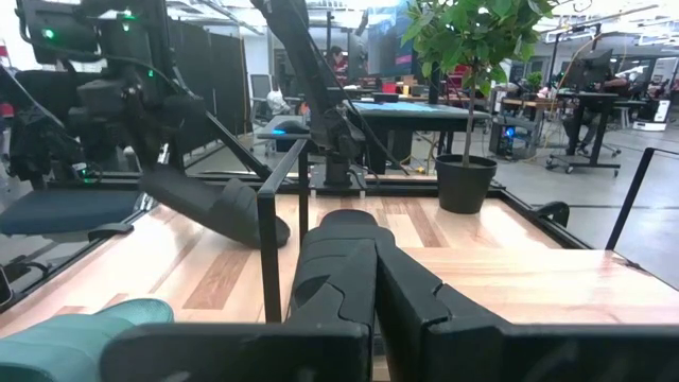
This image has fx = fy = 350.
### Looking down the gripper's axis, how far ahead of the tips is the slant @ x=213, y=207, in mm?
359 mm

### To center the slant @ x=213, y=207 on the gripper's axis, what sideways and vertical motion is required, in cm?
Left: 19.3 cm, down: 13.7 cm

